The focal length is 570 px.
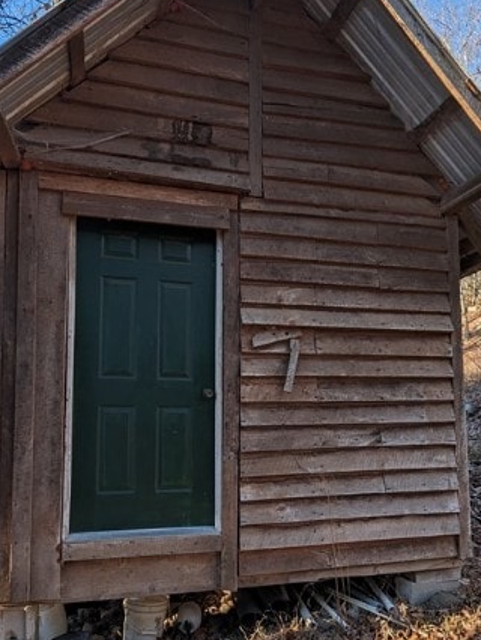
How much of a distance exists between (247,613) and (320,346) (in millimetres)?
2163

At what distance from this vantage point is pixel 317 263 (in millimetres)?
4433

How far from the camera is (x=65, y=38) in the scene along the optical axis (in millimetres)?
3388

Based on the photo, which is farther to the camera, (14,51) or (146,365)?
(146,365)

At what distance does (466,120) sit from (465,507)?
2.94m

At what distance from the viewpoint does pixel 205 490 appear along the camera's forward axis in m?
3.90

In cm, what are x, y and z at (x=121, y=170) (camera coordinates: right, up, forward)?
(-81, 99, 400)

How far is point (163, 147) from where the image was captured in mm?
4158

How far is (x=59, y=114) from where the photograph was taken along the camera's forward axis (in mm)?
3963

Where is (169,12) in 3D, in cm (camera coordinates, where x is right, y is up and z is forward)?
(-51, 214, 431)

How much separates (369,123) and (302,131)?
581 millimetres

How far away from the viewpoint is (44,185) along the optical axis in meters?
3.86

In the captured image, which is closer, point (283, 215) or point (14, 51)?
point (14, 51)

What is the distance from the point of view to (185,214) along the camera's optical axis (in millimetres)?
4151

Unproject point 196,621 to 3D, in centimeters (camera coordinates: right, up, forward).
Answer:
(-33, -224, 395)

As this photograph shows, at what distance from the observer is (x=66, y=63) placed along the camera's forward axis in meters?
3.83

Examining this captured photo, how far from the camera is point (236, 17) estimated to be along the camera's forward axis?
451 centimetres

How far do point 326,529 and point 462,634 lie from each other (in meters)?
1.13

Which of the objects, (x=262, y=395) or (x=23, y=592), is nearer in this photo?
(x=23, y=592)

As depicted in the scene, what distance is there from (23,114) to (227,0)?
1786 mm

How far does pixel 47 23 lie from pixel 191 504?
10.0 ft
